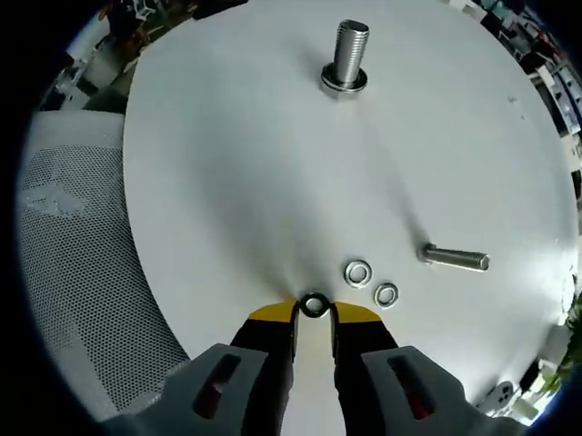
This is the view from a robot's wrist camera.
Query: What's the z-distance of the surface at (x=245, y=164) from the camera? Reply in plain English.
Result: Approximately 0.124 metres.
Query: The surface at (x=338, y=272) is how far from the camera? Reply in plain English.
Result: It's about 0.119 metres away.
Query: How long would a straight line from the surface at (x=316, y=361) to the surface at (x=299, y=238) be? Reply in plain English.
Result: About 0.095 metres, straight-line.
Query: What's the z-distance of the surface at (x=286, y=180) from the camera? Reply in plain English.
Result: I'd estimate 0.123 metres.
